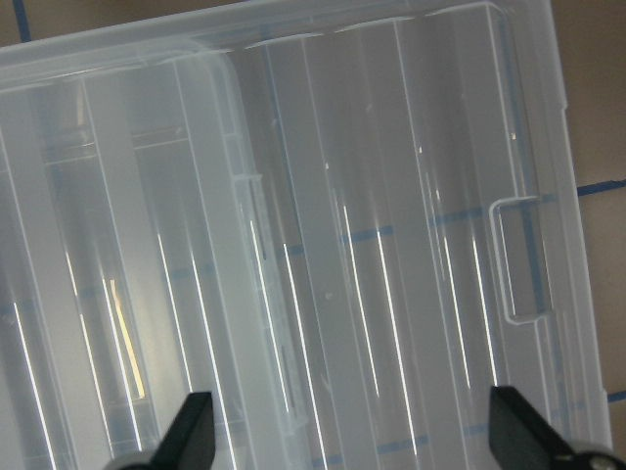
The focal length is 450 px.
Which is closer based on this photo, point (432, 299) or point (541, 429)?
point (541, 429)

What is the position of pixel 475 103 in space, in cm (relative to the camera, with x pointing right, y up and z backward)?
(16.8, 13.8, -48.4)

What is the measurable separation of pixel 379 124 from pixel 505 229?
0.18 m

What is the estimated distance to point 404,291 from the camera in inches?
19.52

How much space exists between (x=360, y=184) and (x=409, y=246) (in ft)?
0.28

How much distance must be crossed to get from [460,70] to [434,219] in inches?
6.36

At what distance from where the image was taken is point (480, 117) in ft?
1.59

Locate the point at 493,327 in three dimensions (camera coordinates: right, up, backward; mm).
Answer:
(194, -106, -502)

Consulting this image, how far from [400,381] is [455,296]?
11.2cm

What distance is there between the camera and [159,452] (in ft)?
0.36

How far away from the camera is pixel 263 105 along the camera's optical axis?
476mm

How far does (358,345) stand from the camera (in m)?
0.50

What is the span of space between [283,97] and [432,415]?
0.39 meters

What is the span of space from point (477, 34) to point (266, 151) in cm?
25.6

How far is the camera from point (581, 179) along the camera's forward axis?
494 mm

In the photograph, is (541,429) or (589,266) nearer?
(541,429)

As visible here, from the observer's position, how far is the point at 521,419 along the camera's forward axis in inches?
4.90

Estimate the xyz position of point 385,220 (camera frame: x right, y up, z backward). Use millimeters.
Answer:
(73, 12, -490)

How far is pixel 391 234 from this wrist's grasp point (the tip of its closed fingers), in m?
0.34

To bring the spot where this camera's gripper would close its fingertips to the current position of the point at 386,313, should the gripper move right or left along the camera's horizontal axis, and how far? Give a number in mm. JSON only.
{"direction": "right", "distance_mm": 64}

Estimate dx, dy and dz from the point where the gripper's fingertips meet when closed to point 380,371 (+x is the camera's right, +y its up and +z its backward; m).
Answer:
(0.058, -0.095, -0.341)

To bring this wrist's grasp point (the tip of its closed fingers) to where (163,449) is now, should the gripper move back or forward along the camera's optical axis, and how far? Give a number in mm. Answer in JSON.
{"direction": "back", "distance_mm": 49}

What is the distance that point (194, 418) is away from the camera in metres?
0.13

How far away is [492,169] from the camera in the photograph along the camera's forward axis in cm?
49.0
